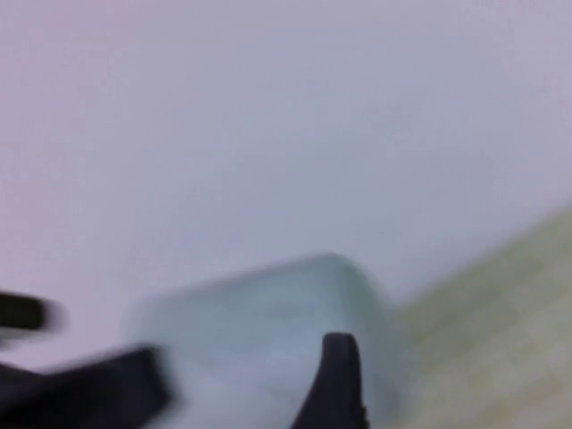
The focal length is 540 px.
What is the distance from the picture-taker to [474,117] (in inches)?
19.84

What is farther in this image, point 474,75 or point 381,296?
point 381,296

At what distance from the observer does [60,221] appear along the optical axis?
0.58m

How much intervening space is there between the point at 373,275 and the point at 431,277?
6.4 cm

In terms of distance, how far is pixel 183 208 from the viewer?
56.2 centimetres

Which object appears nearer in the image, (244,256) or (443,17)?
(443,17)

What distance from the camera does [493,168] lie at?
20.94 inches

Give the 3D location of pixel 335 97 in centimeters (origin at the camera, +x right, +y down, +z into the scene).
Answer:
(5.1, -11.3, 49.2)

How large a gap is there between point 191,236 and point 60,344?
24.3 cm

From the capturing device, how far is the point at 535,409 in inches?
17.11

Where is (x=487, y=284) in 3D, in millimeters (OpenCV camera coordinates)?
(213, 64, 555)

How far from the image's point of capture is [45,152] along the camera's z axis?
52.7cm

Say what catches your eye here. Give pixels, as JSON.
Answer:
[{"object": "cup", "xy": [260, 313]}]

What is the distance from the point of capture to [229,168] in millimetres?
534

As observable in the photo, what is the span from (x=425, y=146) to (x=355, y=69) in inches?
4.15

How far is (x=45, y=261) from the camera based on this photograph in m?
0.60

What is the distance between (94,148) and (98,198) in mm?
58
